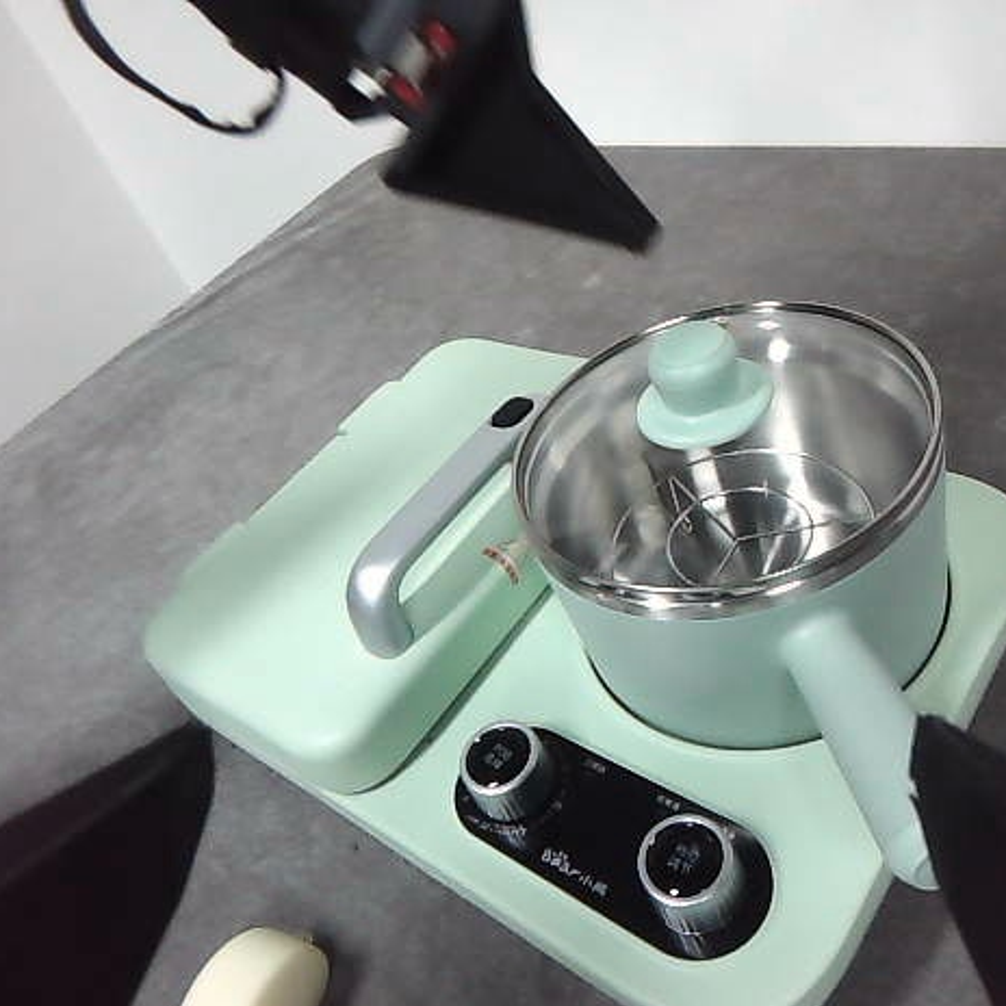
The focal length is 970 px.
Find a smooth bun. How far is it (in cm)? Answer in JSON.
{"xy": [252, 987], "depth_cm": 37.6}
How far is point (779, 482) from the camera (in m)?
0.375
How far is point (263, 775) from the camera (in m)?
0.503
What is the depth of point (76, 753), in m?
0.557
